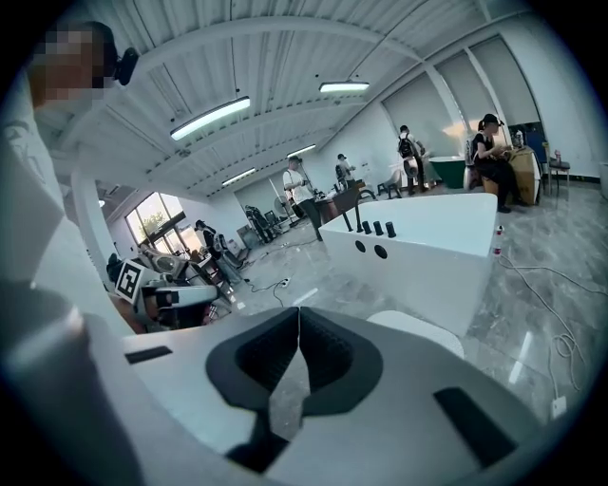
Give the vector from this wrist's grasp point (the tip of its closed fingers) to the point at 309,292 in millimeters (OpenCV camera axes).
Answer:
(83, 576, 1499)

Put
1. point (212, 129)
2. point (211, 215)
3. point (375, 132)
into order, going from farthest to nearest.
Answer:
1. point (211, 215)
2. point (375, 132)
3. point (212, 129)

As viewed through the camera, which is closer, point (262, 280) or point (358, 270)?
point (358, 270)

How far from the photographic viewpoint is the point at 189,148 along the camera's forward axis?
2.039 m

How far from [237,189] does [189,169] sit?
1923 millimetres

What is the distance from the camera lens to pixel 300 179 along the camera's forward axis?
8.232ft

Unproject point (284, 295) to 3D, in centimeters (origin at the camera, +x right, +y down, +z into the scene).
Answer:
(-23.4, 73.5, 177.2)

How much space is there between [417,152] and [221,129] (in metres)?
4.130

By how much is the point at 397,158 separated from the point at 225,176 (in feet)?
17.305

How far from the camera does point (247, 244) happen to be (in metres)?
5.015

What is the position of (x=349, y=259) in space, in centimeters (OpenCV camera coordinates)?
(45.9, 20.6, 137.2)

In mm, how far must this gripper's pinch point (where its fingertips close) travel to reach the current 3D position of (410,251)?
781

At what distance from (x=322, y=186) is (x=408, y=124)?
10.639ft

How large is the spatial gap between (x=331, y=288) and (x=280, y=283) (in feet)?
2.940

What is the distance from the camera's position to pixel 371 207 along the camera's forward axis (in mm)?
1483

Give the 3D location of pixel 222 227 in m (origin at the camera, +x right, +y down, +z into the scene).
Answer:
(-2.821, -0.406, 4.686)

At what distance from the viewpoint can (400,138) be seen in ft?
8.140

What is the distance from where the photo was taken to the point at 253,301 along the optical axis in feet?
6.449

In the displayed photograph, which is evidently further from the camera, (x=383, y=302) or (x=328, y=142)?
(x=328, y=142)

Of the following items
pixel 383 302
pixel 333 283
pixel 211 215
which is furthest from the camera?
pixel 211 215

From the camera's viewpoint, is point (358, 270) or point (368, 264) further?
point (358, 270)

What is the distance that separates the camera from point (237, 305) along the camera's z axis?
2.022 m

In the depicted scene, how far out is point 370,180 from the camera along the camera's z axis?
450.7 centimetres

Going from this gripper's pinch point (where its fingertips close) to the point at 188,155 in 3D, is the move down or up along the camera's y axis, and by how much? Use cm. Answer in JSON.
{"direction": "up", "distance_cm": 152.2}

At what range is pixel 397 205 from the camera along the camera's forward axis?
3.791 ft

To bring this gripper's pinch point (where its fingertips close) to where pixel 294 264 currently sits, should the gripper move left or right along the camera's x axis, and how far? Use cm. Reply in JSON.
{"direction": "left", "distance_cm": 14.8}

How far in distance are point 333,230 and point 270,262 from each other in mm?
2208
